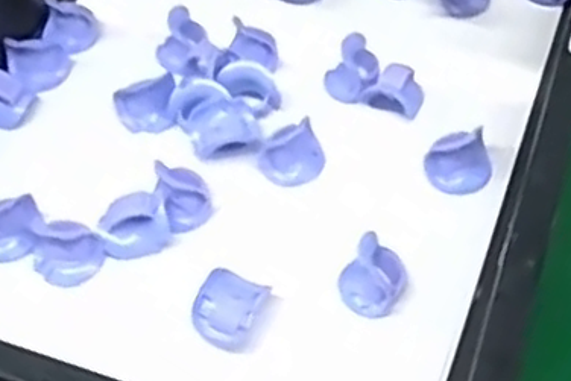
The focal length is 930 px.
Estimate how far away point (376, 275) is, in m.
0.45
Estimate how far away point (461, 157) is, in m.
0.50
